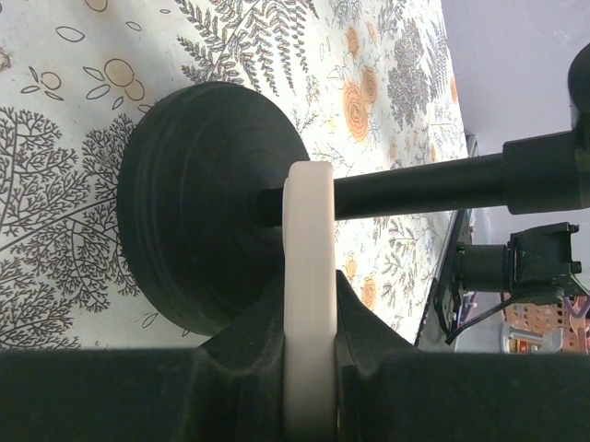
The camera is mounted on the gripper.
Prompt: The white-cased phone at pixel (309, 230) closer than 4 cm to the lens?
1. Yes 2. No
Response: 2

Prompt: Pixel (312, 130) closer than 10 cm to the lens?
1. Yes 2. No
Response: 2

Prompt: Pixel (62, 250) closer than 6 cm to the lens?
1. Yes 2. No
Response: 2

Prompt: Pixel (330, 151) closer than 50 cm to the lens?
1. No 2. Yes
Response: 2

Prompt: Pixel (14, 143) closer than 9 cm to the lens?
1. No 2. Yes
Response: 1

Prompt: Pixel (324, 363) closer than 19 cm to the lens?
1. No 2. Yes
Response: 2

